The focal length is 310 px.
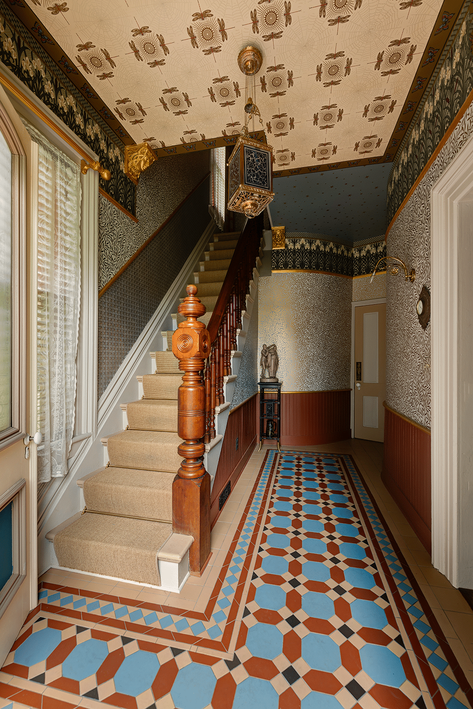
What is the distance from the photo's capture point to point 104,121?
2.49 meters

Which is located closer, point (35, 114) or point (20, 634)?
point (20, 634)

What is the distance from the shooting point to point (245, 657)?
1.41 metres

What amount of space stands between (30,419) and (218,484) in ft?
5.25

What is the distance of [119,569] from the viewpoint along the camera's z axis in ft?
6.13

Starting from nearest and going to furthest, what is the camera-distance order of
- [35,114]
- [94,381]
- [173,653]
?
[173,653] < [35,114] < [94,381]

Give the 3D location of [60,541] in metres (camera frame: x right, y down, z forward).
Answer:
(-1.10, 1.17, 1.93)

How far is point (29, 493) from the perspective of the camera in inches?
63.3

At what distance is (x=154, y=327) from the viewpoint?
11.3 feet

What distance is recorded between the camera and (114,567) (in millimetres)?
1876

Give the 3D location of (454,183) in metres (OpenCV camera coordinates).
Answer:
(1.25, -0.98, 1.77)

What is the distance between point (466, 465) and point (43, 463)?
8.31ft

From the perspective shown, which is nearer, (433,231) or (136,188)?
(433,231)

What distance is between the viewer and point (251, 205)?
2.14m

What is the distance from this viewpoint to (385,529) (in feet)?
8.11

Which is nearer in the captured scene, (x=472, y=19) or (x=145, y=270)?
(x=472, y=19)

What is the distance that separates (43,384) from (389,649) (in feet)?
7.38

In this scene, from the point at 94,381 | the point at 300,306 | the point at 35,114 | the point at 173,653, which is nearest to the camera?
the point at 173,653

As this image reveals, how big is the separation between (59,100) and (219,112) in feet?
3.59

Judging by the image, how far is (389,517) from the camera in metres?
2.65

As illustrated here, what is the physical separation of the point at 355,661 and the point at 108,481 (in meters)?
1.75

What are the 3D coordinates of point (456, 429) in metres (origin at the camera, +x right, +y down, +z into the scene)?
(1.32, 0.45, 1.86)

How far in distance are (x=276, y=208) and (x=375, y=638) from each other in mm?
4247
